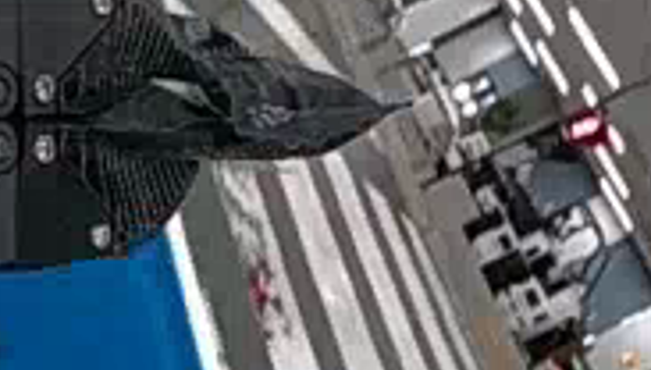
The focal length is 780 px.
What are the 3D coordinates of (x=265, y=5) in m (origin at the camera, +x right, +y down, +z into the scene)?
(-0.400, -1.240, 5.328)

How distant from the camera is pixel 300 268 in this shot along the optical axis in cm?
336.8

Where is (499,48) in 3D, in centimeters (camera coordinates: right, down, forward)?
(177.9, -139.6, 763.2)

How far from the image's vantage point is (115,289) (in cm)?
34.8

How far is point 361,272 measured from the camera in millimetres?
4278

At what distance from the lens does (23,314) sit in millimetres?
351

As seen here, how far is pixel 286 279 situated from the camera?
3.144m

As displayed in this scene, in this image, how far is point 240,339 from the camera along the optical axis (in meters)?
2.512

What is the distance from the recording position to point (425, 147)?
789.7cm

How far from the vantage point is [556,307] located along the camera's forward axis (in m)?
8.386

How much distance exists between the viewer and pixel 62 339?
0.344 metres

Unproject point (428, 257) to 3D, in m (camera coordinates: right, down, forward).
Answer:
(0.911, 0.623, 6.717)
